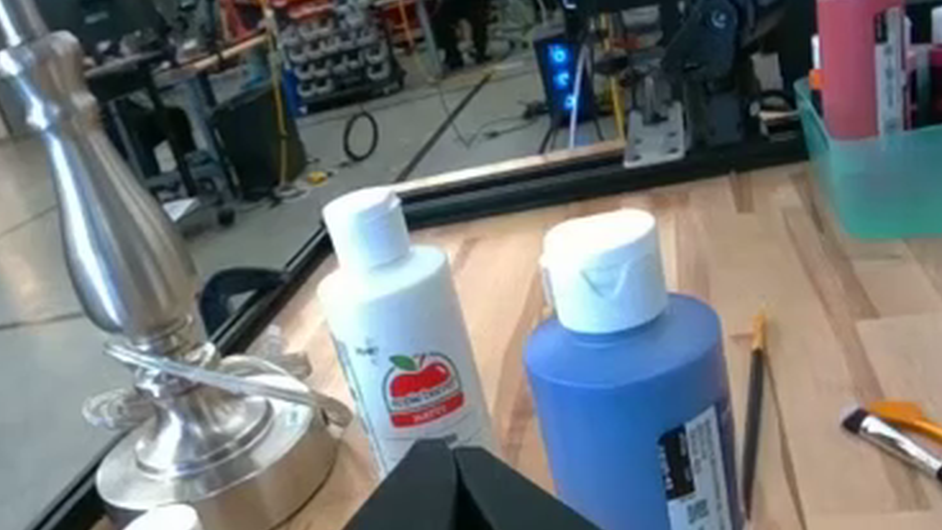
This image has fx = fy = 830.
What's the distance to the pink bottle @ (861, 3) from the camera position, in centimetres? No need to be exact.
51 centimetres.
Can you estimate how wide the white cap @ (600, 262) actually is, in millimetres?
30 millimetres.
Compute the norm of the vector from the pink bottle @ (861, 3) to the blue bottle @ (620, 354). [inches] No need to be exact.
17 inches.
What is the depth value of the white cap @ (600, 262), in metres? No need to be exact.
0.21 metres.
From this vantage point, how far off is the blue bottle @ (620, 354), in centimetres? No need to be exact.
21 centimetres.
